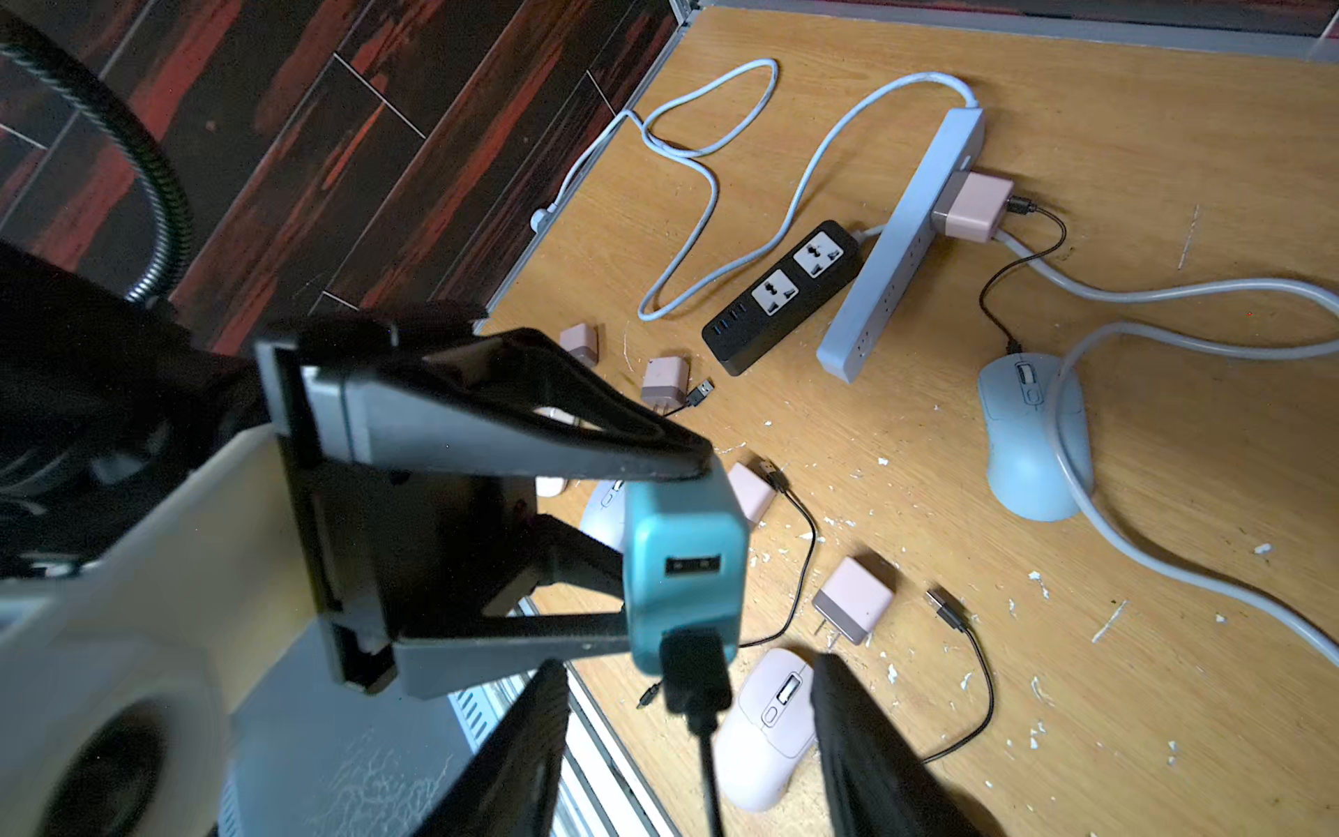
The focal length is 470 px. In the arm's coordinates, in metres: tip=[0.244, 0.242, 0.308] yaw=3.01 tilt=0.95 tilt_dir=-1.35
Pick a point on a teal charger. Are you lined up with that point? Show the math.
Teal charger: pixel (684, 559)
Spot straight below the gripper: (703, 685)
Gap right in the image ≈ -0.002 m
Gap up in the image ≈ 0.023 m
Image right, in the arm's axes = (cos(yaw), sin(yaw)) = (cos(3.01), sin(3.01)) = (-0.991, 0.131)
Image up, in the arm's axes = (-sin(yaw), cos(yaw)) = (-0.131, -0.991)
Move = gap right * image right + gap up * image up = -0.002 * (-0.991, 0.131) + 0.023 * (-0.131, -0.991) = (-0.001, -0.023) m
Goal = tip + move = (0.244, 0.242) + (-0.001, -0.023) = (0.243, 0.219) m
Distance to move = sqrt((-0.001)^2 + (-0.023)^2) = 0.023 m
Lined up (within 0.02 m)? 0.023 >= 0.02, so no
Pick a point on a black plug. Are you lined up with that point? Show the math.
Black plug: pixel (695, 674)
Spot straight below the gripper: (703, 685)
Gap right in the image ≈ -0.002 m
Gap up in the image ≈ 0.002 m
Image right, in the arm's axes = (cos(yaw), sin(yaw)) = (cos(3.01), sin(3.01)) = (-0.991, 0.131)
Image up, in the arm's axes = (-sin(yaw), cos(yaw)) = (-0.131, -0.991)
Move = gap right * image right + gap up * image up = -0.002 * (-0.991, 0.131) + 0.002 * (-0.131, -0.991) = (0.002, -0.002) m
Goal = tip + move = (0.244, 0.242) + (0.002, -0.002) = (0.246, 0.240) m
Distance to move = sqrt(0.002^2 + (-0.002)^2) = 0.003 m
Lined up (within 0.02 m)? 0.003 < 0.02, so yes
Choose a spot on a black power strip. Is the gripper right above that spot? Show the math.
Black power strip: pixel (782, 298)
Spot straight below the gripper: (703, 685)
Gap right in the image ≈ -0.030 m, after correcting for the viewing angle (in raw pixels, the point is right of the landing spot)
Gap up in the image ≈ 0.272 m
Image right, in the arm's axes = (cos(yaw), sin(yaw)) = (cos(3.01), sin(3.01)) = (-0.991, 0.131)
Image up, in the arm's axes = (-sin(yaw), cos(yaw)) = (-0.131, -0.991)
Move = gap right * image right + gap up * image up = -0.030 * (-0.991, 0.131) + 0.272 * (-0.131, -0.991) = (-0.006, -0.273) m
Goal = tip + move = (0.244, 0.242) + (-0.006, -0.273) = (0.238, -0.031) m
Distance to move = sqrt((-0.006)^2 + (-0.273)^2) = 0.273 m
Lined up (within 0.02 m)? 0.273 >= 0.02, so no
